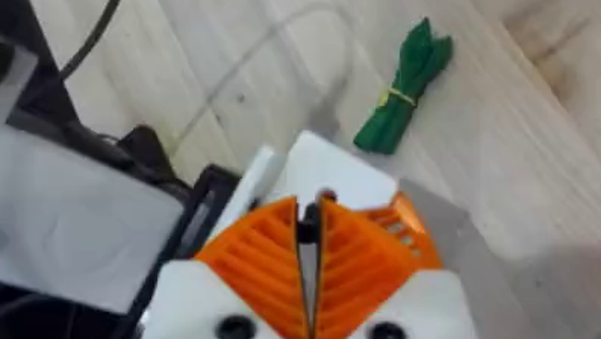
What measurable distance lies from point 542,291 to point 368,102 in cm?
18.2

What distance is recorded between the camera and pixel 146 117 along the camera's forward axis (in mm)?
507

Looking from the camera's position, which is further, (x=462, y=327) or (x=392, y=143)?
(x=392, y=143)

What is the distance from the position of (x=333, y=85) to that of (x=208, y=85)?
116 millimetres

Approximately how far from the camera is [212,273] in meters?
0.159

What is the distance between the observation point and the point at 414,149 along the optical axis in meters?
0.409

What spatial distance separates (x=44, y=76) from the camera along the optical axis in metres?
0.565

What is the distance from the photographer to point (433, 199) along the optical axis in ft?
1.309

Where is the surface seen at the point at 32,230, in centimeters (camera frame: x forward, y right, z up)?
(21.3, -10.4, -2.4)

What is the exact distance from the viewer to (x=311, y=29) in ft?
1.487

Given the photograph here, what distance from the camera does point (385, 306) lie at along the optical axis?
0.151 metres

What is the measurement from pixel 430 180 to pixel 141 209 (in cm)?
23.0

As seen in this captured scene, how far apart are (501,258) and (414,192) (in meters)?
0.075

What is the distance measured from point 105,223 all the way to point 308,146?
0.092 meters

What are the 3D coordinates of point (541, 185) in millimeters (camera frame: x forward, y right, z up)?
(373, 161, -11)

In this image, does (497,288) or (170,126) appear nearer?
(497,288)

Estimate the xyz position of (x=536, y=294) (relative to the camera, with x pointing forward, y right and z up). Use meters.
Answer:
(0.365, 0.156, -0.083)

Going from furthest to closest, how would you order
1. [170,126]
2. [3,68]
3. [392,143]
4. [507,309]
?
[170,126] > [392,143] > [507,309] > [3,68]

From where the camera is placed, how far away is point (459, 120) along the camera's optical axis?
15.71 inches

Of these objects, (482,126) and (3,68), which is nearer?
(3,68)

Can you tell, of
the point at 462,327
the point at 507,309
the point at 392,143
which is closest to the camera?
the point at 462,327

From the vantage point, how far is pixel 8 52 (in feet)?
0.606
